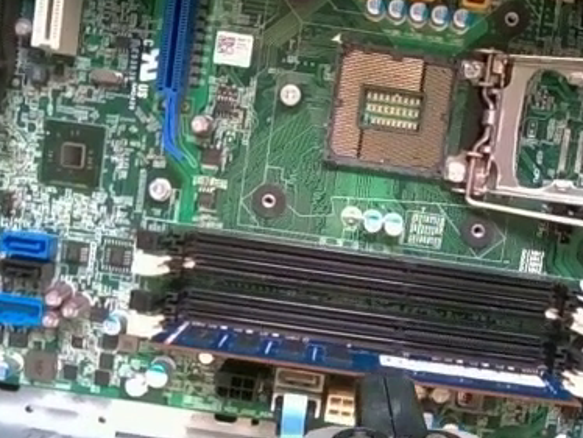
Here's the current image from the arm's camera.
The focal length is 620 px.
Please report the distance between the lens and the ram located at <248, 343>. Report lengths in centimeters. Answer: 20.8 cm
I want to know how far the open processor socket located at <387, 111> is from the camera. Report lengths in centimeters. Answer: 21.4 cm
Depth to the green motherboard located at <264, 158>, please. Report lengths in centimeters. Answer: 22.1 cm
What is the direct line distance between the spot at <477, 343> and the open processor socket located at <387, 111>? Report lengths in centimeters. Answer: 8.8 cm
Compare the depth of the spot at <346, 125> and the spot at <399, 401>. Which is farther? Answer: the spot at <346, 125>
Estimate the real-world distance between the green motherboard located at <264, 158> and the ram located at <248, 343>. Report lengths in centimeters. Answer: 6.5 cm
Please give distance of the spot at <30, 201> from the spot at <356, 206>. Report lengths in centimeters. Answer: 11.8 cm
